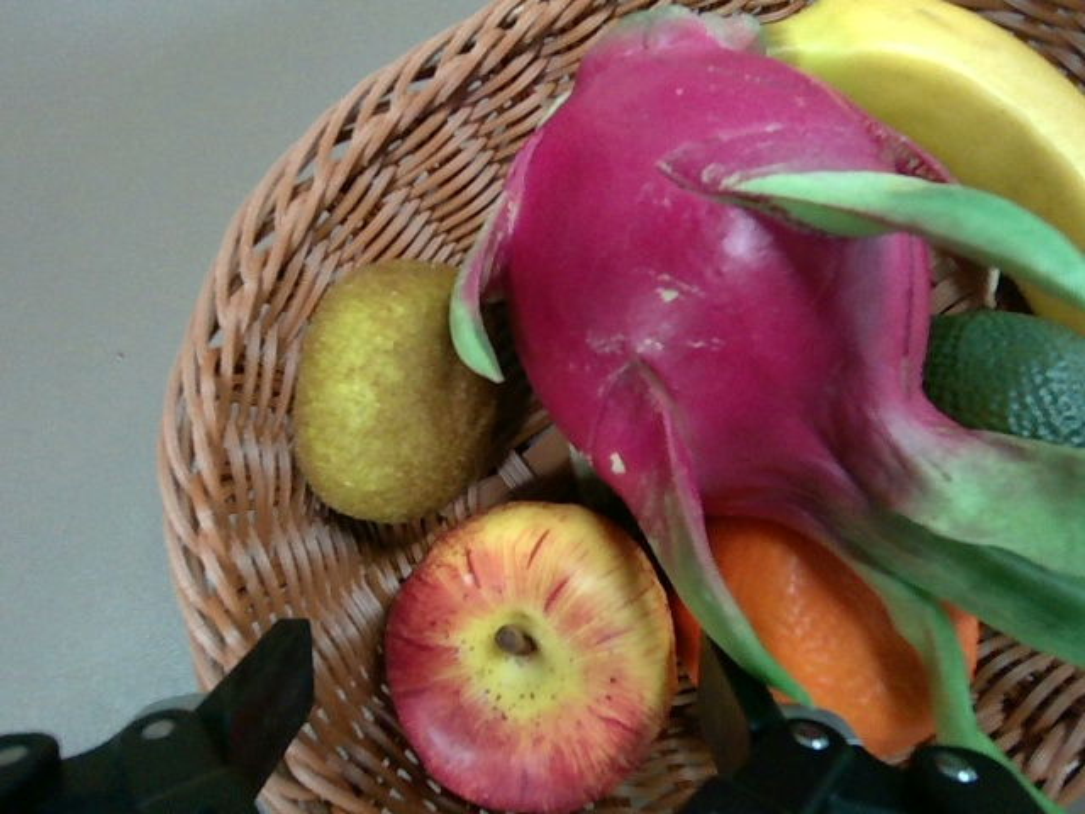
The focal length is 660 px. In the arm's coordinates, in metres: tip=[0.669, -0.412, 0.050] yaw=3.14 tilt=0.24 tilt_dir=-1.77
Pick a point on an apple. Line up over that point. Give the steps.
Apple: pixel (533, 674)
Spot straight below the gripper: (506, 662)
Error right in the picture ≈ 0.006 m
Error up in the picture ≈ 0.002 m
Picture right, in the arm's axes = (cos(yaw), sin(yaw)) = (cos(3.14), sin(3.14)) = (-1.000, 0.002)
Picture up, in the arm's axes = (-sin(yaw), cos(yaw)) = (-0.002, -1.000)
Move = error right × picture right + error up × picture up = 0.006 × (-1.000, 0.002) + 0.002 × (-0.002, -1.000) = (-0.006, -0.002) m
Target = tip + move = (0.669, -0.412) + (-0.006, -0.002) = (0.663, -0.414) m
Distance to move = √((-0.006)² + (-0.002)²) = 0.006 m
Lined up already (within 0.02 m)? 0.006 < 0.02, so yes
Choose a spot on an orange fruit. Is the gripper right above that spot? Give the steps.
Orange fruit: pixel (816, 614)
Spot straight below the gripper: (506, 662)
Error right in the picture ≈ 0.068 m
Error up in the picture ≈ 0.014 m
Picture right, in the arm's axes = (cos(yaw), sin(yaw)) = (cos(3.14), sin(3.14)) = (-1.000, 0.002)
Picture up, in the arm's axes = (-sin(yaw), cos(yaw)) = (-0.002, -1.000)
Move = error right × picture right + error up × picture up = 0.068 × (-1.000, 0.002) + 0.014 × (-0.002, -1.000) = (-0.068, -0.014) m
Target = tip + move = (0.669, -0.412) + (-0.068, -0.014) = (0.601, -0.426) m
Distance to move = √((-0.068)² + (-0.014)²) = 0.069 m
Lined up (within 0.02 m)? 0.069 ≥ 0.02, so no
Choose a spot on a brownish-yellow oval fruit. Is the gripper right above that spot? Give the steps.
Brownish-yellow oval fruit: pixel (394, 419)
Spot straight below the gripper: (506, 662)
Error right in the picture ≈ -0.026 m
Error up in the picture ≈ 0.060 m
Picture right, in the arm's axes = (cos(yaw), sin(yaw)) = (cos(3.14), sin(3.14)) = (-1.000, 0.002)
Picture up, in the arm's axes = (-sin(yaw), cos(yaw)) = (-0.002, -1.000)
Move = error right × picture right + error up × picture up = -0.026 × (-1.000, 0.002) + 0.060 × (-0.002, -1.000) = (0.026, -0.060) m
Target = tip + move = (0.669, -0.412) + (0.026, -0.060) = (0.695, -0.472) m
Distance to move = √(0.026² + (-0.060)²) = 0.065 m
Lined up (within 0.02 m)? 0.065 ≥ 0.02, so no
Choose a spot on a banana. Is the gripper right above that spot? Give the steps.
Banana: pixel (928, 66)
Spot straight below the gripper: (506, 662)
Error right in the picture ≈ 0.119 m
Error up in the picture ≈ 0.158 m
Picture right, in the arm's axes = (cos(yaw), sin(yaw)) = (cos(3.14), sin(3.14)) = (-1.000, 0.002)
Picture up, in the arm's axes = (-sin(yaw), cos(yaw)) = (-0.002, -1.000)
Move = error right × picture right + error up × picture up = 0.119 × (-1.000, 0.002) + 0.158 × (-0.002, -1.000) = (-0.119, -0.158) m
Target = tip + move = (0.669, -0.412) + (-0.119, -0.158) = (0.550, -0.570) m
Distance to move = √((-0.119)² + (-0.158)²) = 0.198 m
Lined up (within 0.02 m)? 0.198 ≥ 0.02, so no
